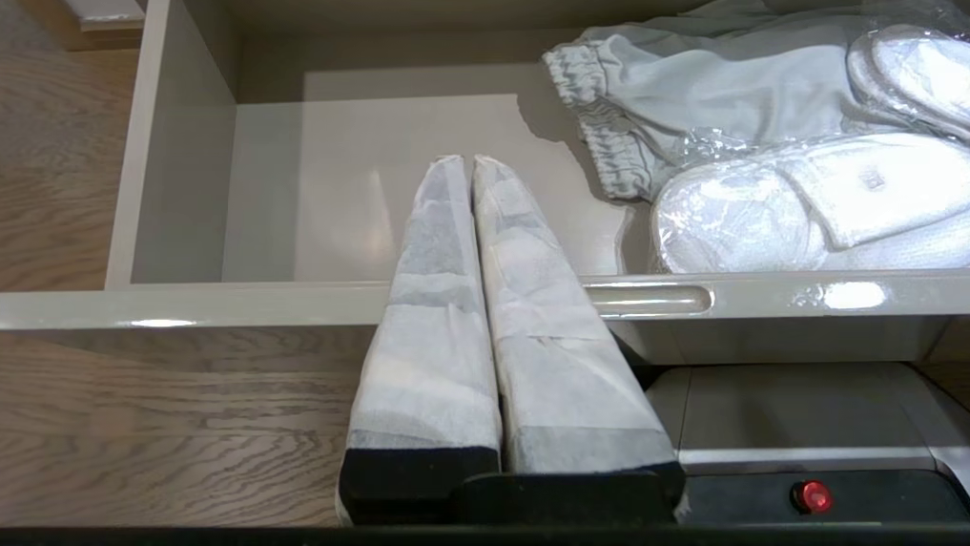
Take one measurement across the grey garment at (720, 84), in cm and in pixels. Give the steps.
Physical span ≈ 22.8 cm
Endpoints: (580, 126), (848, 47)
Span in pixels = √((848 − 580)² + (126 − 47)²) = 279 px
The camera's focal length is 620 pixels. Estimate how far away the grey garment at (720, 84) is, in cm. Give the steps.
Distance from the camera = focal length × physical span / span in pixels = 620 × 22.8 / 279 = 50.7 cm
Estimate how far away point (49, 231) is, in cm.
98.0
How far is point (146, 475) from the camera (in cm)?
85.0
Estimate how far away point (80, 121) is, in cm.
104.4
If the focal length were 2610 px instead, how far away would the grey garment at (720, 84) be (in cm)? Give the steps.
Distance from the camera = focal length × physical span / span in pixels = 2610 × 22.8 / 279 = 213.3 cm
